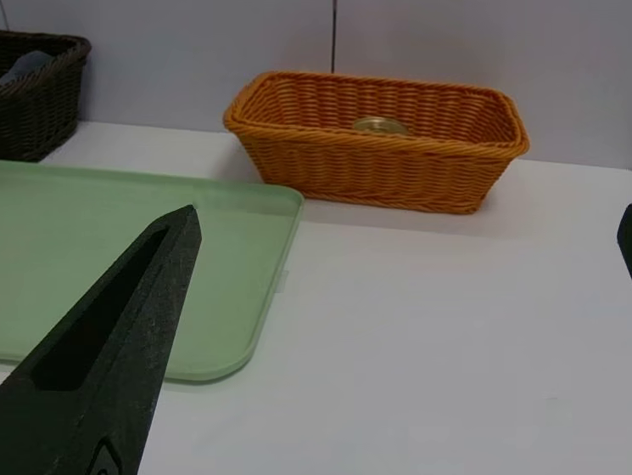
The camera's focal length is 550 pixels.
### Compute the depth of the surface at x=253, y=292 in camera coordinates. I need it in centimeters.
About 43.7 centimeters.

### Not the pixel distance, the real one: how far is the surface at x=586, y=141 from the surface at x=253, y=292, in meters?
It comes to 0.473 meters.

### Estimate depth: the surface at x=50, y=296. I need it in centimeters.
The surface at x=50, y=296 sits about 43.0 centimeters away.

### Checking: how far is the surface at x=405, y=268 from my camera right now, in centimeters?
It's roughly 47.3 centimeters from the lens.

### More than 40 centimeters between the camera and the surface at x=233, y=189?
yep

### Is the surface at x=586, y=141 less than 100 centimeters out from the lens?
yep

